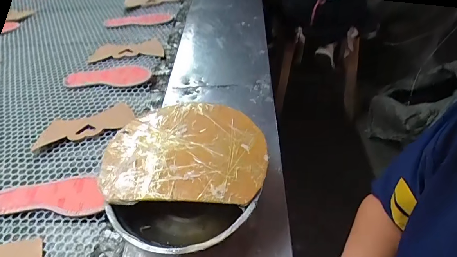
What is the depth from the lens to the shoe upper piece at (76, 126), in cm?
64.3
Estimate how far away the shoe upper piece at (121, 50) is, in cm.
85.3
